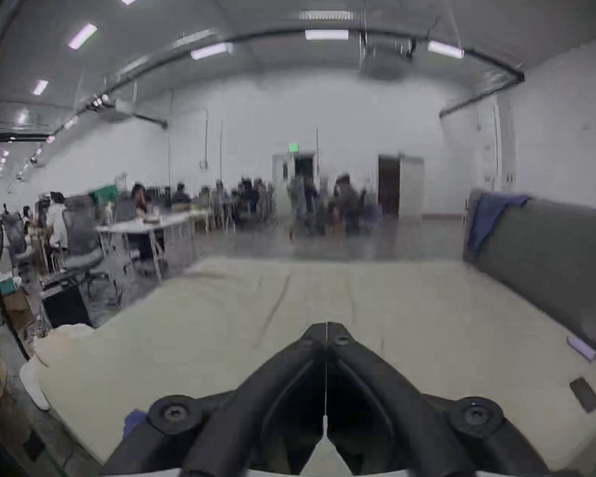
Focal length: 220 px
Operator: Guess how far the surface at (226, 212) is from the lens.
Robot: Somewhere near 5.36 m.
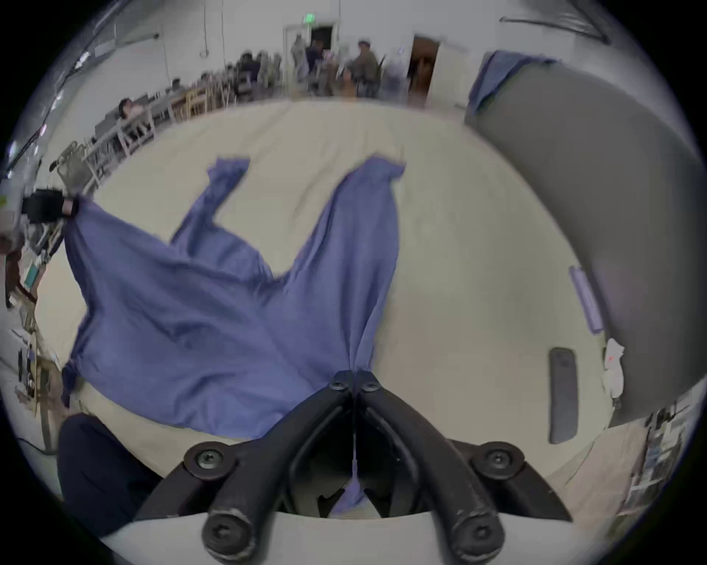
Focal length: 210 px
Operator: Guess how far the surface at (426, 389) is from the lens.
Robot: Somewhere near 0.21 m.
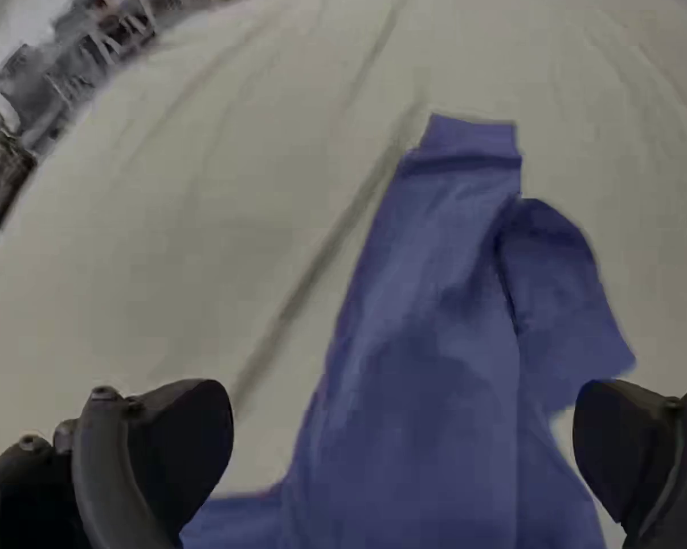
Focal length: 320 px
Operator: Guess how far the surface at (221, 354) is from the lens.
Robot: Somewhere near 0.24 m.
